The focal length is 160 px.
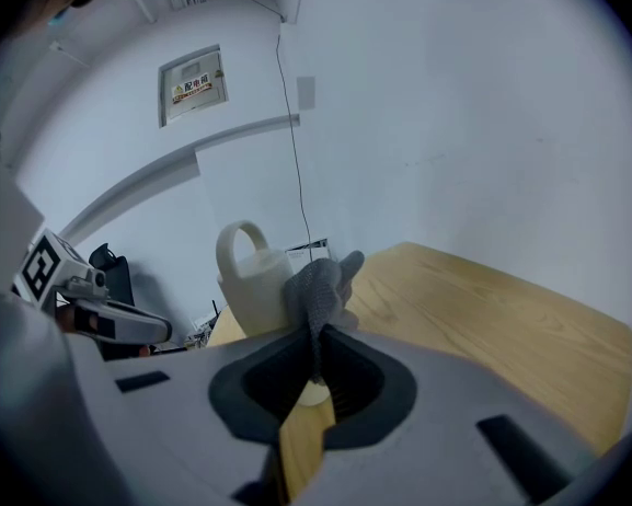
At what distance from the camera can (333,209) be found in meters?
1.040

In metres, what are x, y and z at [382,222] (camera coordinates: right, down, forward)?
(0.259, -0.116, 0.607)

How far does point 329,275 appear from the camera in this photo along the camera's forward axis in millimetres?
111

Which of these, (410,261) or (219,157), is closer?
(410,261)

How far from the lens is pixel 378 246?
694mm

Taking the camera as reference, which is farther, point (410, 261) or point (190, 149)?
point (190, 149)

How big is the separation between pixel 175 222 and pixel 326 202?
3.439 feet

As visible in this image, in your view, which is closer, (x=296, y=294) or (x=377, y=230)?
(x=296, y=294)

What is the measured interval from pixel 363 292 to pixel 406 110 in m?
0.464

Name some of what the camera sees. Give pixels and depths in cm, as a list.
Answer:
- container [251,289]: 10.2 cm
- cloth [321,284]: 10.7 cm

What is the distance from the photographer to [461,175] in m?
0.258

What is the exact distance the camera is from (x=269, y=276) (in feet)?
0.354

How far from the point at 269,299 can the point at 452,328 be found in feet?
0.818

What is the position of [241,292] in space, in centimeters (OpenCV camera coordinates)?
(-4.9, 2.7, 10.2)

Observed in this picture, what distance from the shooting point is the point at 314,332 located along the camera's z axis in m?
0.098

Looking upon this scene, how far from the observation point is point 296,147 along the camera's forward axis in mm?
881

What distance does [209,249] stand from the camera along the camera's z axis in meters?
1.021

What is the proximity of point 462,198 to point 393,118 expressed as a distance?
11.35 inches
